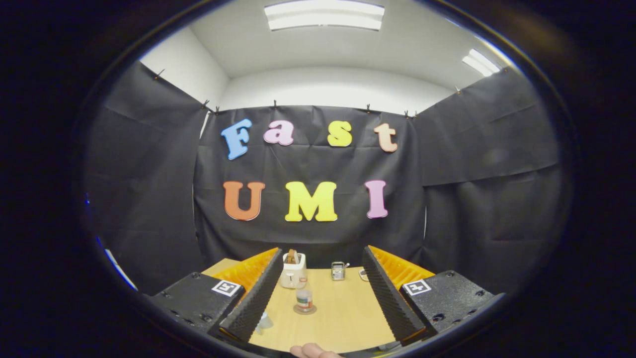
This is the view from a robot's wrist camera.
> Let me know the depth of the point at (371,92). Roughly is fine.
It's 138 cm away.
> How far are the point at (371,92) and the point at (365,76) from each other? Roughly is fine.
Straight line: 34 cm.
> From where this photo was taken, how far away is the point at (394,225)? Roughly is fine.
The camera is 108 cm from the point at (394,225).
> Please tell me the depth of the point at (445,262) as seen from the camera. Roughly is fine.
79 cm, roughly.
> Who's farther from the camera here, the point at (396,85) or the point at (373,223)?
That would be the point at (396,85).
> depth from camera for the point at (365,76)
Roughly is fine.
Maybe 144 cm.
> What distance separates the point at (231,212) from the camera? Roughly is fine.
Estimated at 102 cm.
